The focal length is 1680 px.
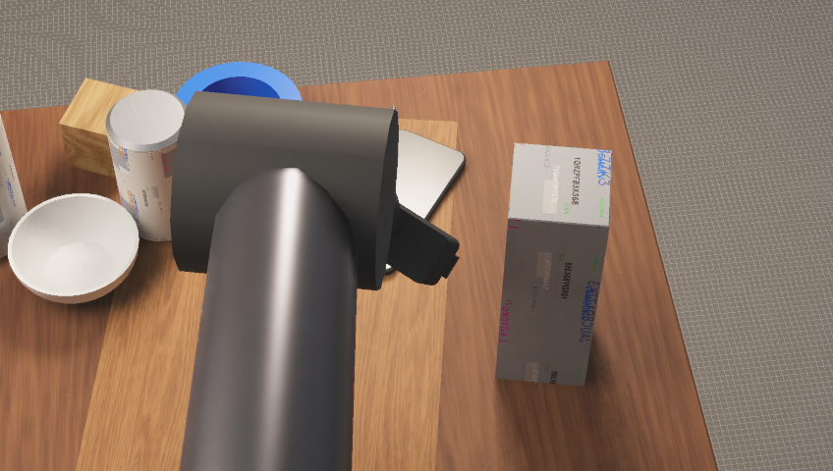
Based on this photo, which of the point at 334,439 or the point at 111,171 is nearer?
the point at 334,439

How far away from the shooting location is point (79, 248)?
138.8 centimetres

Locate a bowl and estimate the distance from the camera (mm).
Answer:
(74,247), 1388 mm

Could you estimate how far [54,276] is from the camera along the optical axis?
1370 mm

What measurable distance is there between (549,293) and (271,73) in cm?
36.9

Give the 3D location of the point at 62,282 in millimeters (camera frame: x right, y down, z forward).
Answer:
(-288, 38, 1366)

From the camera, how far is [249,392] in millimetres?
790

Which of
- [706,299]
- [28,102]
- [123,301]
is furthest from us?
[28,102]

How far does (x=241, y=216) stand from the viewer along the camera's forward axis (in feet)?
2.978

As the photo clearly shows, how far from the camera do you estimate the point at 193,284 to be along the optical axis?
4.499ft

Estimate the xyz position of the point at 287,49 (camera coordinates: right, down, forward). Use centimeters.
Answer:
(-21.9, -31.5, 284.4)

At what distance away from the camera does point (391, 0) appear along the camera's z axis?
114.93 inches

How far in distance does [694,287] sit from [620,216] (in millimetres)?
1152

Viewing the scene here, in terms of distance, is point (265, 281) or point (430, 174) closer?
point (265, 281)

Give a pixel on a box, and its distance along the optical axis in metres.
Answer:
(553,262), 1.193 metres

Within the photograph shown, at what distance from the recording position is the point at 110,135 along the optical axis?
1.312m

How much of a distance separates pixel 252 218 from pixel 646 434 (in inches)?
19.51

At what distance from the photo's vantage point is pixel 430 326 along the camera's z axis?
1347mm
